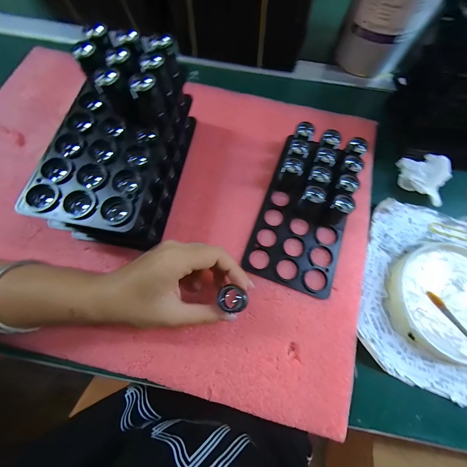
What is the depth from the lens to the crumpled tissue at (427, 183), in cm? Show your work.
Opposite edges: (398, 176), (452, 176)
True span across the line of sight ≈ 6.7 cm
Apparent span = 452 − 398 = 54 px
Focal length ≈ 210 px
Distance = focal length × true span / apparent span = 210 × 6.7 / 54 = 26.1 cm
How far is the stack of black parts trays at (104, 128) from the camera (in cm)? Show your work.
Opposite edges: (163, 35), (91, 239)
True span across the line of sight ≈ 22.3 cm
Apparent span = √((163 − 91)² + (239 − 35)²) = 216 px
Distance = focal length × true span / apparent span = 210 × 22.3 / 216 = 21.7 cm
